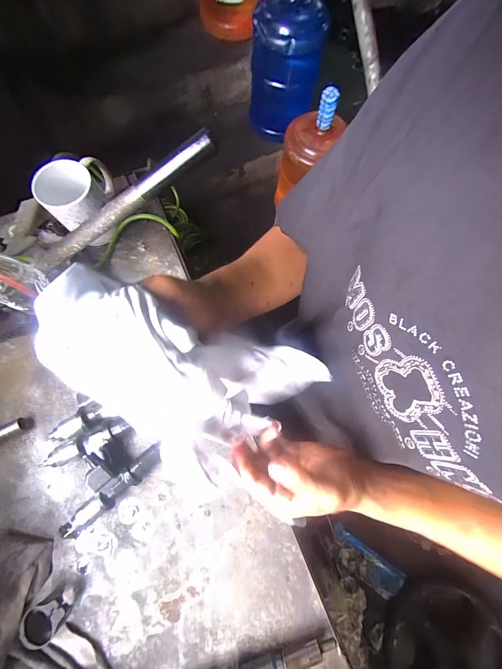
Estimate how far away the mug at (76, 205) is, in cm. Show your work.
Edge pixels: (90, 157), (90, 244)
True size ~ 13.9 cm
Size in the image = 244 - 157 = 87 px
Focal length ~ 270 px
Depth = focal length * true size / size in the image = 270 * 13.9 / 87 = 43.1 cm
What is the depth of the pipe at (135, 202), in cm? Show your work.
Edge pixels: (40, 271), (211, 137)
True size ~ 25.4 cm
Size in the image = sqrt((211 - 40)**2 + (271 - 137)**2) = 217 px
Depth = focal length * true size / size in the image = 270 * 25.4 / 217 = 31.6 cm
